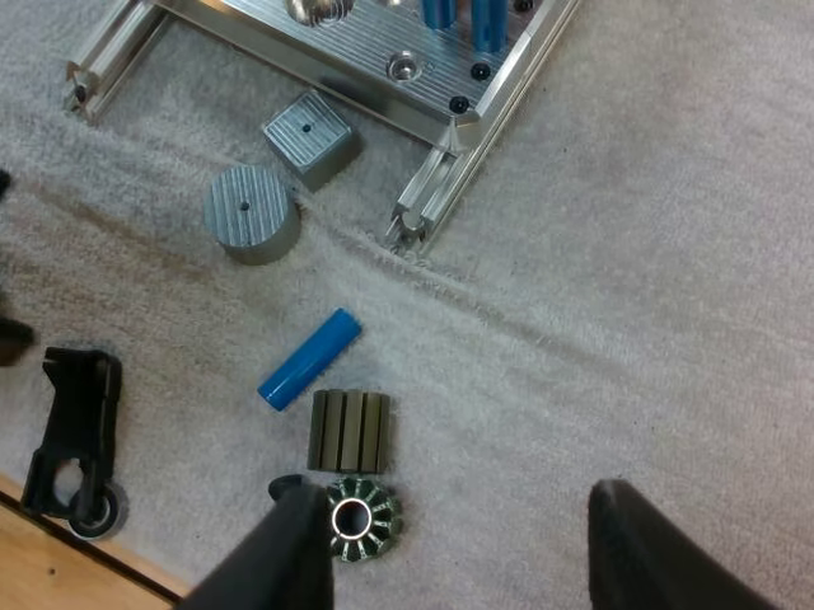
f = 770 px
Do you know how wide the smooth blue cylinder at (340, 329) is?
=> 0.7 inches
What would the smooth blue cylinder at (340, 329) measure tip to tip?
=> 2.5 inches
